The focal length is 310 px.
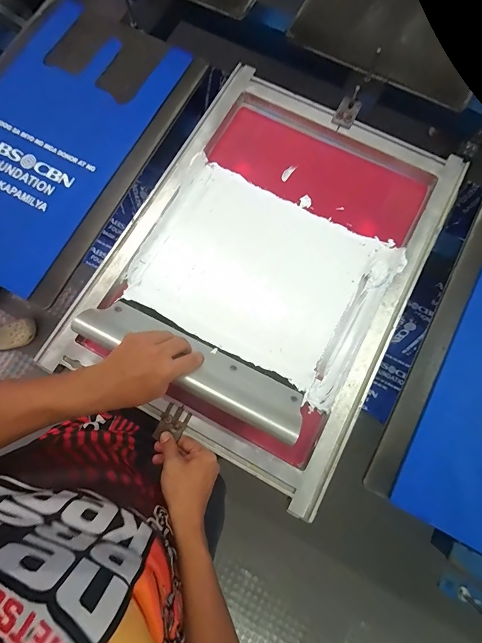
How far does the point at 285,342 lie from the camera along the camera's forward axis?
1.770 feet

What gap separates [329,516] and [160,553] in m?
1.226

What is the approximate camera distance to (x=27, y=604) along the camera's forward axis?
0.175 metres

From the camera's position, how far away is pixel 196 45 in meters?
0.745

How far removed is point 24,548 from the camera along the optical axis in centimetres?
20.5

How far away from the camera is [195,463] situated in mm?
407

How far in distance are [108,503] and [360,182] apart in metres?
0.633

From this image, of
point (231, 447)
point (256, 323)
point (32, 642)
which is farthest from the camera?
point (256, 323)

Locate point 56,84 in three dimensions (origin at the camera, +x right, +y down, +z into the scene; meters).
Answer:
(-0.378, -0.485, 0.640)

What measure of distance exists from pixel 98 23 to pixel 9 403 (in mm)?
811

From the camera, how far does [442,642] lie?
1.111 meters

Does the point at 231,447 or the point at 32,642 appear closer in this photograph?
the point at 32,642

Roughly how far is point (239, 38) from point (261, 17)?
0.065 meters

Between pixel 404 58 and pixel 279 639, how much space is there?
1809 mm

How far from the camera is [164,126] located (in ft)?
2.072

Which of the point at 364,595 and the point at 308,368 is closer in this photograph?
the point at 308,368

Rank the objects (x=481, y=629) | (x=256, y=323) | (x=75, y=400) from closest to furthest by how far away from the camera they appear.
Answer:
(x=75, y=400) → (x=256, y=323) → (x=481, y=629)

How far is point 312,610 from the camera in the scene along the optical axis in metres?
1.174

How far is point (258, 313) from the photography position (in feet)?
1.839

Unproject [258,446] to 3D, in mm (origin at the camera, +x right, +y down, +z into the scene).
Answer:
(26, 187, 470)

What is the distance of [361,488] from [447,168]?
1162 mm

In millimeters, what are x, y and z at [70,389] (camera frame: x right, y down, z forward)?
(-187, 74, 343)
